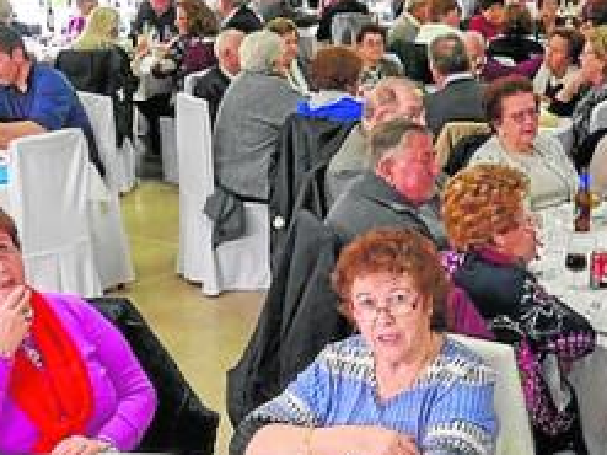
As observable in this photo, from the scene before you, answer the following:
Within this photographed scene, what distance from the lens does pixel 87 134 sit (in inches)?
231

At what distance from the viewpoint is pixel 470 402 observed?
94.7 inches

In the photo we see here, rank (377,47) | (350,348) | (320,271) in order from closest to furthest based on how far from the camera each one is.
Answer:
(350,348) < (320,271) < (377,47)

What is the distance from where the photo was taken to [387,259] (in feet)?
8.17

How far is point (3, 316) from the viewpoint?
2.49 meters

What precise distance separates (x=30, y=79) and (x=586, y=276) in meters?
2.95

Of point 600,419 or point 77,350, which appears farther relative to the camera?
point 600,419

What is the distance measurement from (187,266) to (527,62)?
2416 millimetres

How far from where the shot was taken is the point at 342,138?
5075mm

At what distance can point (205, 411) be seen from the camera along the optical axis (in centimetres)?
292

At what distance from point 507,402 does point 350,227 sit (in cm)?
120

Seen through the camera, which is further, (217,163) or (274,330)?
(217,163)

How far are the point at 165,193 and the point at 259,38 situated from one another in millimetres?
2266

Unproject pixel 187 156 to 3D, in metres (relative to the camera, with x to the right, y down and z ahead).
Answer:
(-0.52, -0.32, 6.02)

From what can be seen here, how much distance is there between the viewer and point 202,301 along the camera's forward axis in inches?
230

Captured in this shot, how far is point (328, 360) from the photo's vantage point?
259 cm

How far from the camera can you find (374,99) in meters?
4.74

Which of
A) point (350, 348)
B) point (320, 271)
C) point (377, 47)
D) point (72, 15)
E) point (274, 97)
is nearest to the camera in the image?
point (350, 348)

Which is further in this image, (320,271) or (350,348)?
(320,271)

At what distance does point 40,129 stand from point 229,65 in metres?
1.30

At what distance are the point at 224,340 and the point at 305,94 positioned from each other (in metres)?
1.27

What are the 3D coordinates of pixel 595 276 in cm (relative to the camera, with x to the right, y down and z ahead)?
(81, 13, 357)

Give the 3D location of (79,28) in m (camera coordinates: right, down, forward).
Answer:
(-1.65, -1.47, 9.91)
